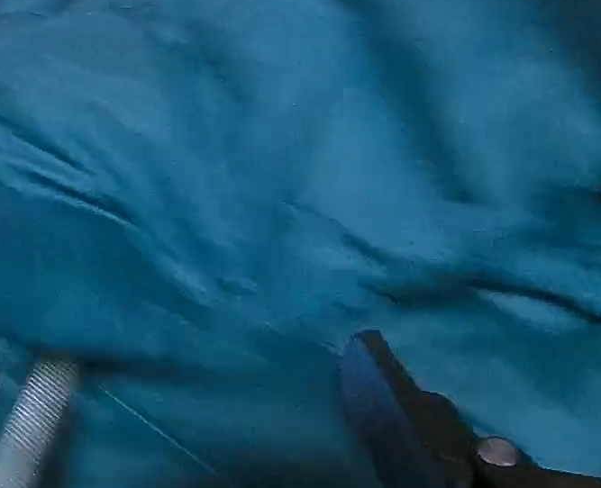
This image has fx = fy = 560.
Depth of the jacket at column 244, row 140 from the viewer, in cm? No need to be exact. 16 centimetres.
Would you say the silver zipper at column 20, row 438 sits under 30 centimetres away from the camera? Yes.
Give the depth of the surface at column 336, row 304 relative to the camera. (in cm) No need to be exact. 16 centimetres.
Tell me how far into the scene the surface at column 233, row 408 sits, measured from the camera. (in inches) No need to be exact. 6 inches.
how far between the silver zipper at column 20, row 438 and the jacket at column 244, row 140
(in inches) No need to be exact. 4 inches.
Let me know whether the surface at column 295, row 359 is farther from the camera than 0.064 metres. Yes.
